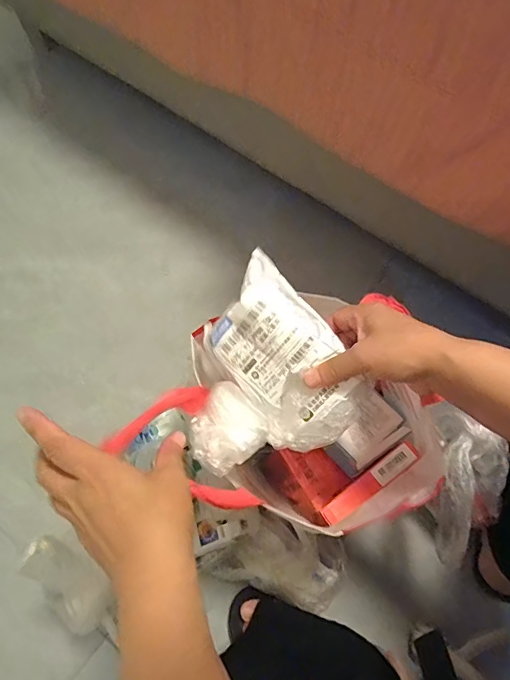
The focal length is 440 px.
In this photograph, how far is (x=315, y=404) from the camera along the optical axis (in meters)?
0.392

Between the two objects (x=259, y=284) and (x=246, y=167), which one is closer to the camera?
(x=259, y=284)

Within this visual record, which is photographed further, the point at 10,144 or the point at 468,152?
the point at 10,144

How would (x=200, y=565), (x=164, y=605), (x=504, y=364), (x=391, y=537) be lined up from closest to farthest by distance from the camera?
(x=164, y=605)
(x=504, y=364)
(x=200, y=565)
(x=391, y=537)

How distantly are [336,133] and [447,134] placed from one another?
0.149 meters

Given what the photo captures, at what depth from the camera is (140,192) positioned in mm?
862

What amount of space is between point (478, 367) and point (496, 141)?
0.851ft

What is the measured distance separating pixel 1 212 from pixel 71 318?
0.297 metres

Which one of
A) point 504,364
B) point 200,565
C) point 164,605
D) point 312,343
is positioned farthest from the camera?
point 200,565

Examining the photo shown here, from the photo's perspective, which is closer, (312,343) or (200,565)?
(312,343)

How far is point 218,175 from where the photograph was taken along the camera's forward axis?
0.841 metres

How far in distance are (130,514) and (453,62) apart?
0.469 metres

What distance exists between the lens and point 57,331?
0.778 m

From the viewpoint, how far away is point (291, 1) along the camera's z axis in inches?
18.37

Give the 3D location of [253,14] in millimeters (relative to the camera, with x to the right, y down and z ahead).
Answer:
(-2, -381, 511)

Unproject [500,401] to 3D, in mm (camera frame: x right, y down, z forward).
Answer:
(173, 43, 308)

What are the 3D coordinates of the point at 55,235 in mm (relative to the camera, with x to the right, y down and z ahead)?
(-388, -203, 850)

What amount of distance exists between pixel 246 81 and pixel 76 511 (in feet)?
1.859

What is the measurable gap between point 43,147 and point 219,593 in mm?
941

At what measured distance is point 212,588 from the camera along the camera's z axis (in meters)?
0.646

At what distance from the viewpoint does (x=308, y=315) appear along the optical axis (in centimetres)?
38.5

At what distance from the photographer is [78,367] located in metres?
0.759

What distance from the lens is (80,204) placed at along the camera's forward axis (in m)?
0.874
